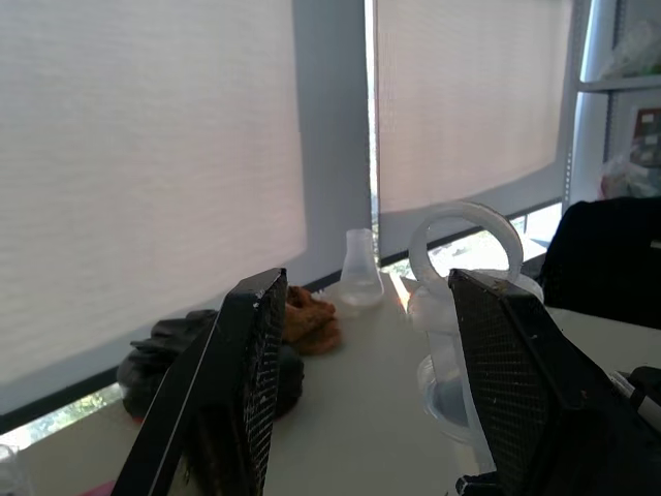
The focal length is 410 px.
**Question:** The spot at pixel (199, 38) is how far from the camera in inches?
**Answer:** ~28.9 inches

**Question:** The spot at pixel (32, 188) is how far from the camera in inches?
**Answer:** ~23.6 inches

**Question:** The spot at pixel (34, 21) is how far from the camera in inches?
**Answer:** ~22.5 inches

